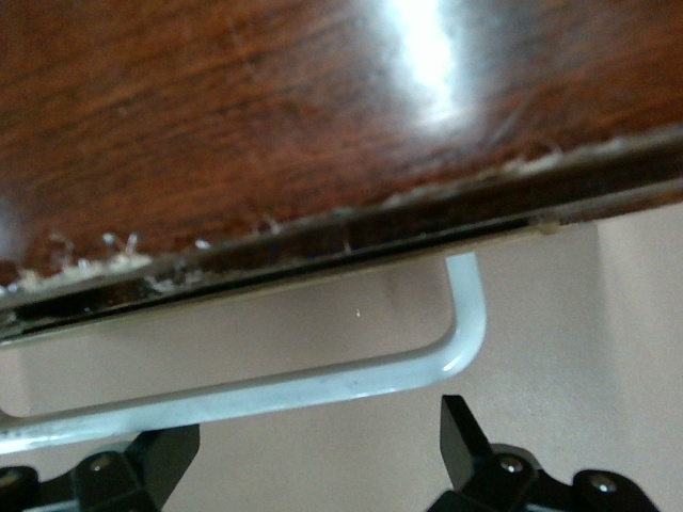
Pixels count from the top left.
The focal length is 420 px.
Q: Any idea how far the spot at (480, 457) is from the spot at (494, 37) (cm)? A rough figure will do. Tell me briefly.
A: About 11 cm, straight-line.
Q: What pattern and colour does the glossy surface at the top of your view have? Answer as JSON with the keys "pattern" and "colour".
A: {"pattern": "wood grain", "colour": "reddish brown"}
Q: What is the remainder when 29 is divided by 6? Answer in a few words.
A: The remainder is 5.
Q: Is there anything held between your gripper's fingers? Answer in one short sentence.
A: No, there is nothing held between my gripper's fingers.
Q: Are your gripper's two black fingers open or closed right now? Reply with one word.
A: Open
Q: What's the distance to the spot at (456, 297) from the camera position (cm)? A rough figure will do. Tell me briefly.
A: It's roughly 10 cm from the lens.
